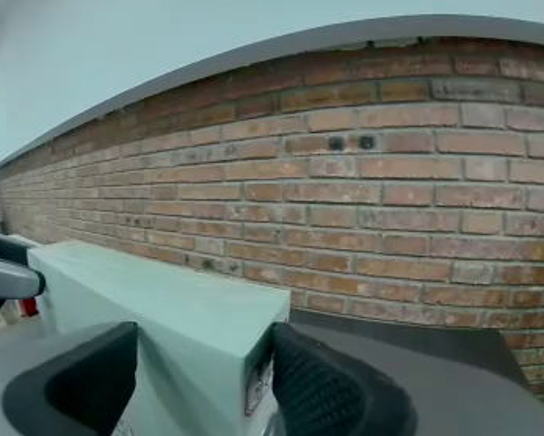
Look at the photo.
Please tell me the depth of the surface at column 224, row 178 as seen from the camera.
67.8 cm
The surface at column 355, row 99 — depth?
53.4 cm
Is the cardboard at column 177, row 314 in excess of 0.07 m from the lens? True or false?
true
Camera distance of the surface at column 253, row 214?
67.1 cm
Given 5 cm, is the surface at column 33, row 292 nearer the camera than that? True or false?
false
